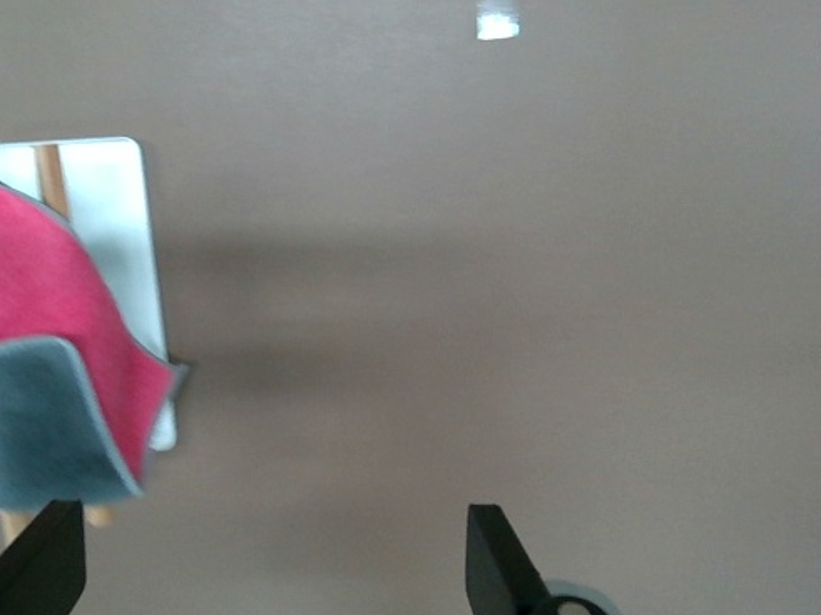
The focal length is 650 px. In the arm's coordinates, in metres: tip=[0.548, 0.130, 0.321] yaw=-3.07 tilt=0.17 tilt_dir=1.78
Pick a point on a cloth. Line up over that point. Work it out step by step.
Cloth: at (39, 348)
Spot straight below the gripper: (295, 243)
Offset right in the image ≈ -0.141 m
Offset up in the image ≈ -0.028 m
Image right, in the arm's axes = (cos(yaw), sin(yaw)) = (cos(-3.07), sin(-3.07)) = (-0.997, -0.072)
Image up, in the arm's axes = (-sin(yaw), cos(yaw)) = (0.072, -0.997)
Move = offset right · image right + offset up · image up = -0.141 · (-0.997, -0.072) + (-0.028) · (0.072, -0.997) = (0.139, 0.038) m
Target = tip + move = (0.548, 0.130) + (0.139, 0.038) = (0.687, 0.168) m
Distance to move = √(0.139² + 0.038²) = 0.144 m
Lined up before the move (within 0.02 m)? 0.144 ≥ 0.02, so no
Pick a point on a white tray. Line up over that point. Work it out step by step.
White tray: at (122, 221)
Spot straight below the gripper: (295, 243)
Offset right in the image ≈ -0.125 m
Offset up in the image ≈ 0.020 m
Image right, in the arm's axes = (cos(yaw), sin(yaw)) = (cos(-3.07), sin(-3.07)) = (-0.997, -0.072)
Image up, in the arm's axes = (-sin(yaw), cos(yaw)) = (0.072, -0.997)
Move = offset right · image right + offset up · image up = -0.125 · (-0.997, -0.072) + 0.020 · (0.072, -0.997) = (0.126, -0.011) m
Target = tip + move = (0.548, 0.130) + (0.126, -0.011) = (0.674, 0.119) m
Distance to move = √(0.126² + (-0.011)²) = 0.126 m
Lined up before the move (within 0.02 m)? 0.126 ≥ 0.02, so no
